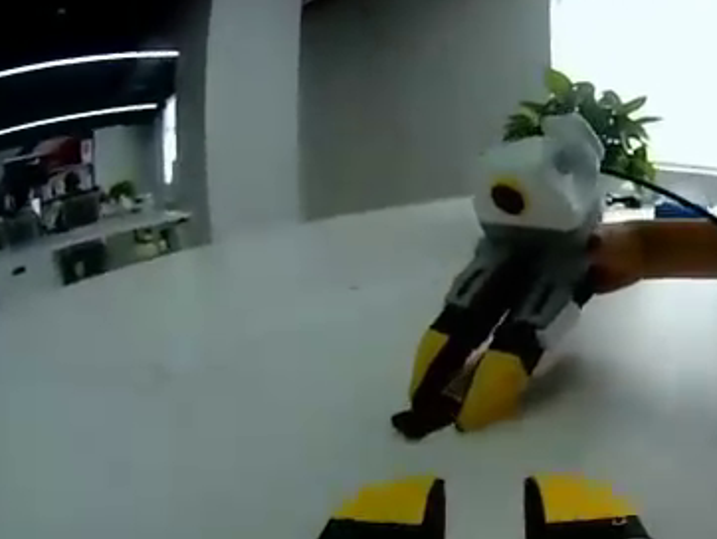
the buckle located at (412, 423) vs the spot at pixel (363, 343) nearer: The buckle located at (412, 423)
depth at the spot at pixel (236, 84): 3.06 m
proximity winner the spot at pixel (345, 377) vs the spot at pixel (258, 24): The spot at pixel (345, 377)
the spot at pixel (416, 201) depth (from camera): 3.19 m
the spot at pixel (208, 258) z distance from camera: 0.80 m
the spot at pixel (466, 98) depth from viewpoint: 2.65 m
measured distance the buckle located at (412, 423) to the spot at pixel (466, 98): 2.81 m
